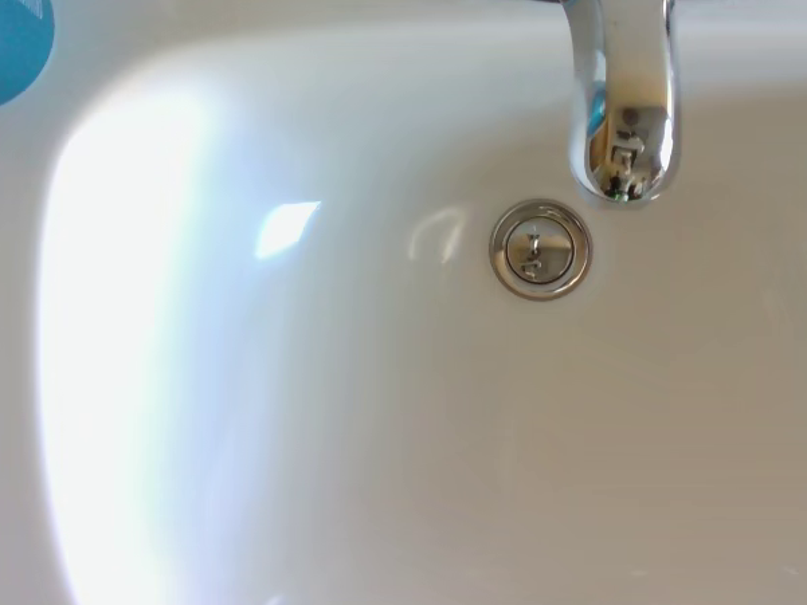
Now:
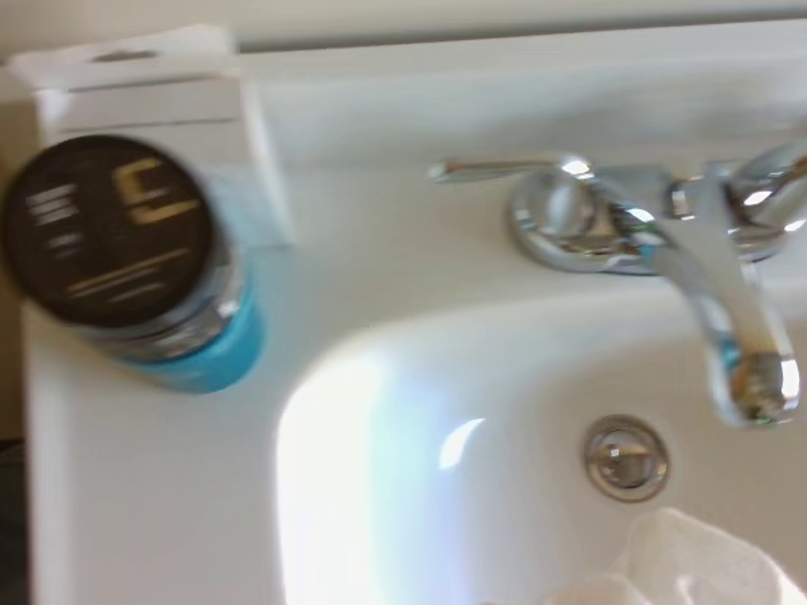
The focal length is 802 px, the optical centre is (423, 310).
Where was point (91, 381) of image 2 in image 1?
out of view
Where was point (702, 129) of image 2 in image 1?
out of view
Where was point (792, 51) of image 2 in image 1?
out of view
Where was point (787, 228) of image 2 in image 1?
out of view
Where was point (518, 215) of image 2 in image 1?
out of view
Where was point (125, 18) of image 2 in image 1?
out of view
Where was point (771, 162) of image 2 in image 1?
out of view
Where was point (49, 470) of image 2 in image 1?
out of view
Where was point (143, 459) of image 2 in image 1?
out of view
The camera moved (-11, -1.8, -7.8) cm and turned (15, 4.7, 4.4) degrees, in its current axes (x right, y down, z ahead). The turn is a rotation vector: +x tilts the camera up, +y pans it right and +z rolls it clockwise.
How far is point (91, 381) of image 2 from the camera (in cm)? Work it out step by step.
Match in image 1: out of view, so can't triangulate
Depth ≈ 34.0 cm
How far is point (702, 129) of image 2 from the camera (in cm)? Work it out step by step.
Match in image 1: out of view, so can't triangulate
Depth ≈ 42.6 cm
